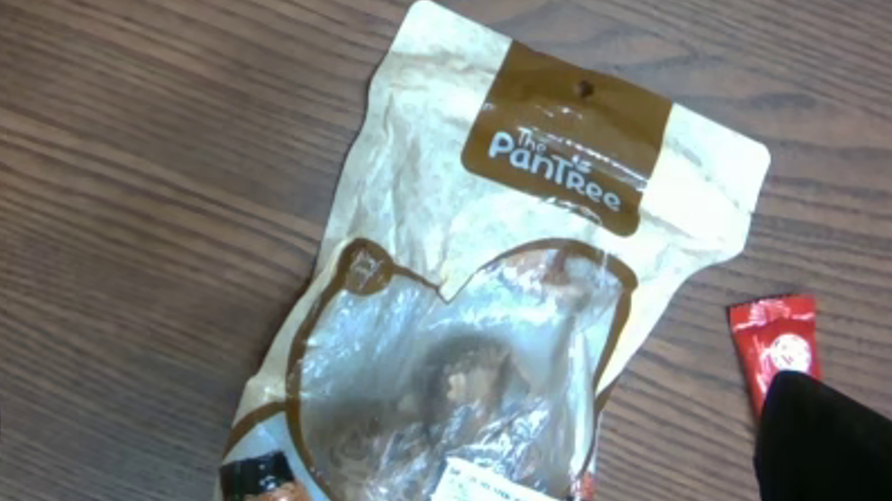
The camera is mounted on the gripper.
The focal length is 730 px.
Operator: Which horizontal direction does the red packet take toward the beige plastic snack pouch in this image, right or left?
a: right b: left
Robot: b
Operator: Should the beige plastic snack pouch go down or up in the frame in order to reach the red packet?
a: down b: up
Robot: a
